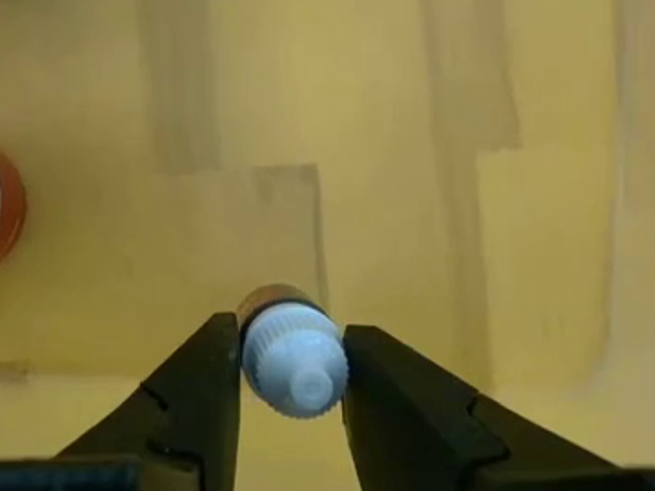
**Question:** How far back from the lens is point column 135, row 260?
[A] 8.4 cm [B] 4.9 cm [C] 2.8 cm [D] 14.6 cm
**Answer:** D

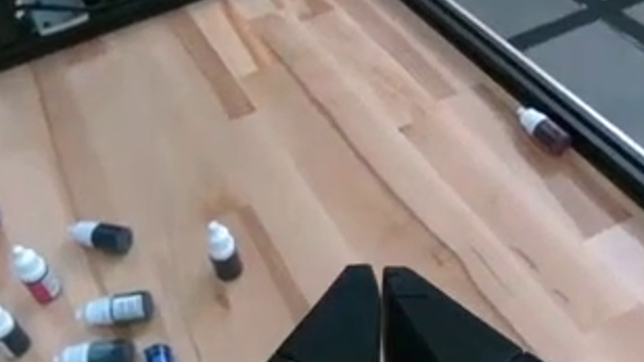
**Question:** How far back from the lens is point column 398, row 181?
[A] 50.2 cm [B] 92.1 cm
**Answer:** A

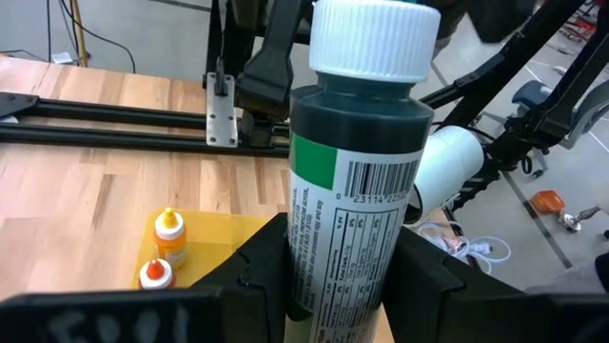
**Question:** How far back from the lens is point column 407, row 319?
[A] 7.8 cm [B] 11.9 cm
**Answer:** A

